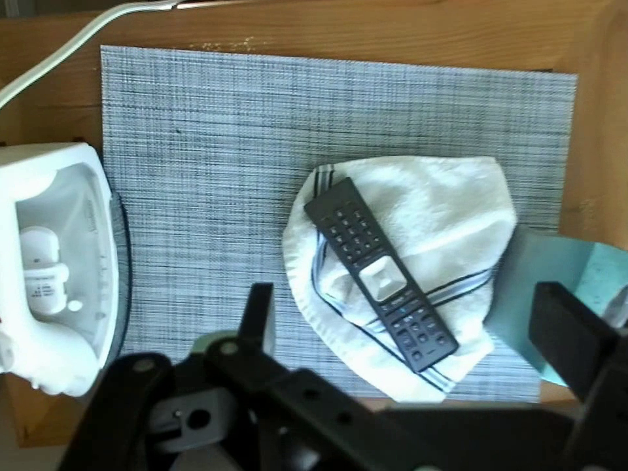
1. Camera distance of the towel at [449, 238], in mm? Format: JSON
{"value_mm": 435}
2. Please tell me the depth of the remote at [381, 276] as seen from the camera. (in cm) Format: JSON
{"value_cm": 43.5}
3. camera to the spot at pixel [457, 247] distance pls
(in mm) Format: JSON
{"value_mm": 448}
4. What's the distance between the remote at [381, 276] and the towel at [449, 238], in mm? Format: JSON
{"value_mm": 71}
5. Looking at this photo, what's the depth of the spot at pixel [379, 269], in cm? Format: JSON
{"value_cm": 43.4}
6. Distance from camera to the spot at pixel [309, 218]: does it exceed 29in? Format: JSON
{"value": false}
